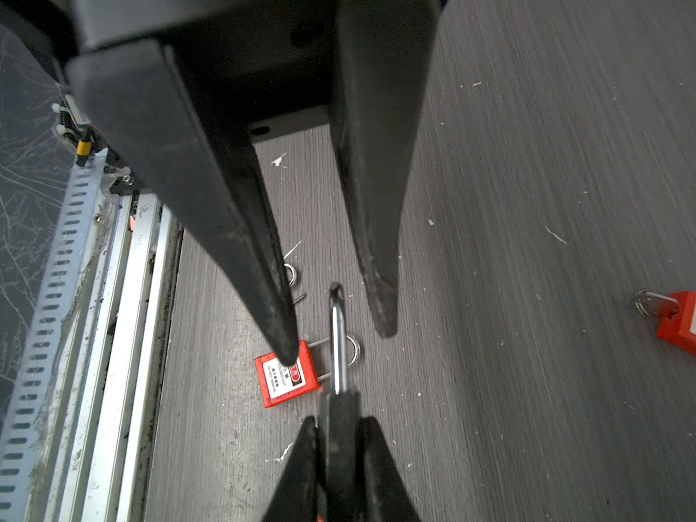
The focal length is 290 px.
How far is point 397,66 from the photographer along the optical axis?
6.2 centimetres

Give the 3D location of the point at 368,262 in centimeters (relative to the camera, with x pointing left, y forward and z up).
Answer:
(-0.5, 8.2, 0.0)

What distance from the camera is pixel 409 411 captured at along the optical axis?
0.801 feet

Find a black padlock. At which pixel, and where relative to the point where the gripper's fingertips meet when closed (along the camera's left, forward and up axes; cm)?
(340,433), offset (-0.2, -1.8, 0.9)

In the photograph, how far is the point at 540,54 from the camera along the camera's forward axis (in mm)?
356

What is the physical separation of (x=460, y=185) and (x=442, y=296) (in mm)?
114

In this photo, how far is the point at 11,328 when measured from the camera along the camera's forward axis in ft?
0.91

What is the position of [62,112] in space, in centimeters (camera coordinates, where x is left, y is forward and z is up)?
(35.0, 35.0, 17.1)

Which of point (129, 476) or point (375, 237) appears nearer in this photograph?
point (375, 237)

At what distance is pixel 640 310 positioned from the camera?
0.846 feet

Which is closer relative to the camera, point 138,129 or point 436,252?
point 138,129

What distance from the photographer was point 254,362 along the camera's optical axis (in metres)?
0.26

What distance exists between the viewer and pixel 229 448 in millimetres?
242

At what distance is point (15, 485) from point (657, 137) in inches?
26.54

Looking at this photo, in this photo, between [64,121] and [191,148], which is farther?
[64,121]

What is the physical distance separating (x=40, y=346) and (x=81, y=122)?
0.736 ft

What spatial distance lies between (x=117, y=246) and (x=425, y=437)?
1.139ft

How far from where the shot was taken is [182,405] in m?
0.25
